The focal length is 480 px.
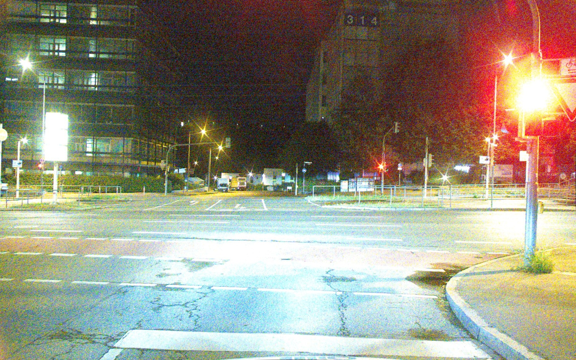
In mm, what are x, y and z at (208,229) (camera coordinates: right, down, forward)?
(-2610, 1531, 15015)

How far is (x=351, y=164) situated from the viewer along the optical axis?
51760 mm

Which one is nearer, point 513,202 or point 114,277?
point 114,277

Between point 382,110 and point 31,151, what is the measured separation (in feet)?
139

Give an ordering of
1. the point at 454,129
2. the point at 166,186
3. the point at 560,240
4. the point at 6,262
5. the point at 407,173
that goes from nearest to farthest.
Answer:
the point at 6,262, the point at 560,240, the point at 454,129, the point at 166,186, the point at 407,173

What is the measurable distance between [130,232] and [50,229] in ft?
9.39

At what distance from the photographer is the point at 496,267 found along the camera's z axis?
905 centimetres

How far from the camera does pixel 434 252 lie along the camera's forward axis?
1109 centimetres

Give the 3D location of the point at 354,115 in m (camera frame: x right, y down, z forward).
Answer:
(6.97, -6.59, 54.27)

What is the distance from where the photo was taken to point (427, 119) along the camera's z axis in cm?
5197

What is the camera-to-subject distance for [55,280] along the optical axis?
713 cm

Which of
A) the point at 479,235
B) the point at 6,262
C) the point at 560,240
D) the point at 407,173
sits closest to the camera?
the point at 6,262

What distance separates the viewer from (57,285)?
6.84 meters

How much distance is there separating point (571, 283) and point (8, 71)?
6572 centimetres

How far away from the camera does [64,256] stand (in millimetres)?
9195

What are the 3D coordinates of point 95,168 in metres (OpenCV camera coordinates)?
(-24.01, -0.96, 59.07)

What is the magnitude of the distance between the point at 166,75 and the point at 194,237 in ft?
203

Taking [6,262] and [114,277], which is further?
[6,262]

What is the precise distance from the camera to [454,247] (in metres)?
12.2

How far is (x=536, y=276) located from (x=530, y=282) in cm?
79

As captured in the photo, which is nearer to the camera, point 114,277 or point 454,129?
point 114,277

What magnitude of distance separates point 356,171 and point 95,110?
109 ft

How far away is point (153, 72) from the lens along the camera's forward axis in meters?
66.7
